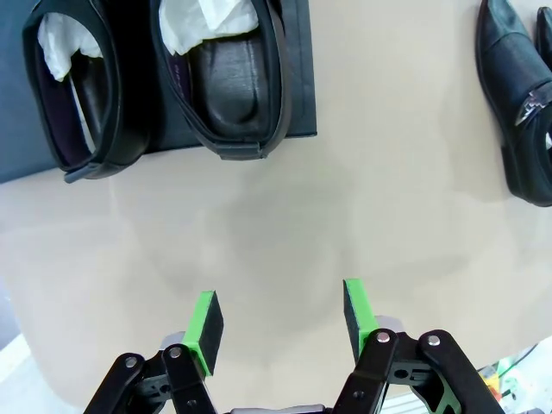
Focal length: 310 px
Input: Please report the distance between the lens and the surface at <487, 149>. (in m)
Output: 0.322 m
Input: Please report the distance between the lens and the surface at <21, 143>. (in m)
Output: 0.238 m
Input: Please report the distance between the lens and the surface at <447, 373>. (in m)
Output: 0.076 m
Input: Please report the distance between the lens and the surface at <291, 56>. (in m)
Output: 0.230 m
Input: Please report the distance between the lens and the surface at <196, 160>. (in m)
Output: 0.318 m
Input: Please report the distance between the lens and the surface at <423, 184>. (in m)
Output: 0.329 m
